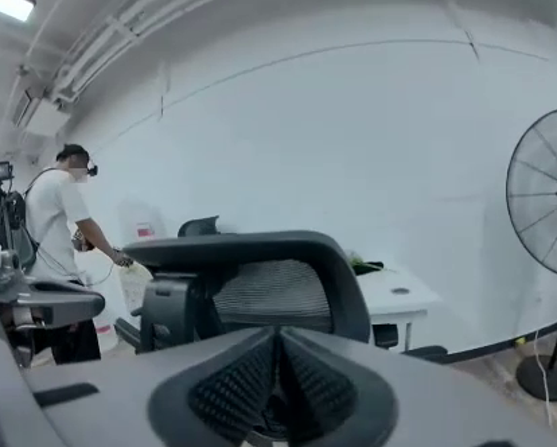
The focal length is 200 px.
Query: Report the point-to-point distance between the surface at <447, 280> and the surface at <275, 132>. Measure in inches. Digits only.
Result: 54.7
Query: Tell me the distance from the viewpoint to the surface at <288, 138>. Measure in inches. Digits only.
Result: 47.3
Query: What distance is the surface at <199, 85> from the camera at? Measure in inches. Digits only.
Result: 55.2
Query: how far away is the surface at <390, 85> from the camera in this shot
Measure in inches. Digits only.
Result: 39.6
Query: What depth would a depth sensor at the camera report for the surface at <447, 280>? Measure in inches. Digits only.
Result: 37.5
